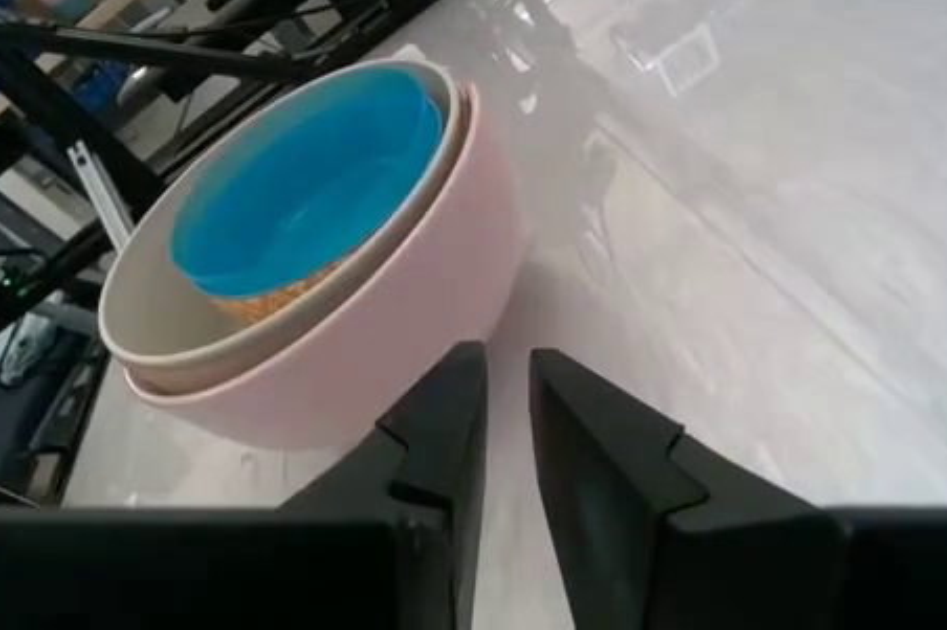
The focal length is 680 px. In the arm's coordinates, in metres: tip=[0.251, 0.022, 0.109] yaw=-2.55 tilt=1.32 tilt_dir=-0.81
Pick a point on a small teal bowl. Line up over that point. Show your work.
Small teal bowl: at (309, 183)
Going straight down, the gripper lands at: (725, 617)
Gap right in the picture ≈ -0.118 m
Gap up in the picture ≈ 0.212 m
Picture right, in the arm's axes = (cos(yaw), sin(yaw)) = (cos(-2.55), sin(-2.55)) = (-0.830, -0.558)
Picture up, in the arm's axes = (-sin(yaw), cos(yaw)) = (0.558, -0.830)
Move = gap right × picture right + gap up × picture up = -0.118 × (-0.830, -0.558) + 0.212 × (0.558, -0.830) = (0.216, -0.110) m
Target = tip + move = (0.251, 0.022) + (0.216, -0.110) = (0.467, -0.088) m
Distance to move = √(0.216² + (-0.110)²) = 0.242 m
Already lined up (within 0.02 m)? 0.242 ≥ 0.02, so no
